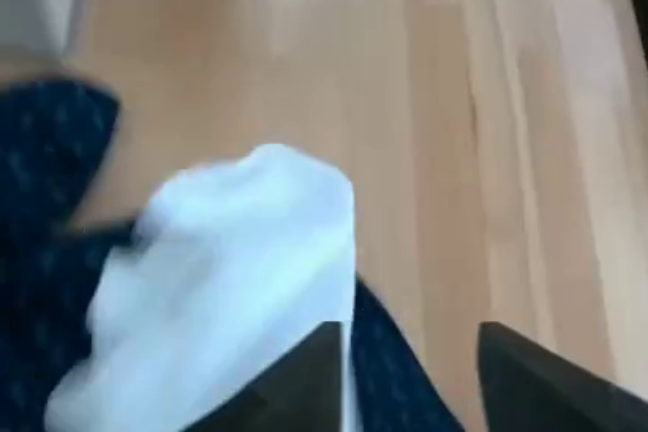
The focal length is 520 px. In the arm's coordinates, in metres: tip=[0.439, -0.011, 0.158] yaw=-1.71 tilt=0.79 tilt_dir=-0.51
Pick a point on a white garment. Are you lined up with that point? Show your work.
White garment: at (214, 288)
Going straight down, the gripper lands at: (270, 412)
Error right in the image ≈ -0.036 m
Error up in the image ≈ 0.036 m
Image right, in the arm's axes = (cos(yaw), sin(yaw)) = (cos(-1.71), sin(-1.71)) = (-0.139, -0.990)
Image up, in the arm's axes = (-sin(yaw), cos(yaw)) = (0.990, -0.139)
Move = error right × image right + error up × image up = -0.036 × (-0.139, -0.990) + 0.036 × (0.990, -0.139) = (0.041, 0.031) m
New position = tip + move = (0.439, -0.011) + (0.041, 0.031) = (0.480, 0.020) m
Distance to move = √(0.041² + 0.031²) = 0.051 m
Lined up (within 0.02 m)? 0.051 ≥ 0.02, so no
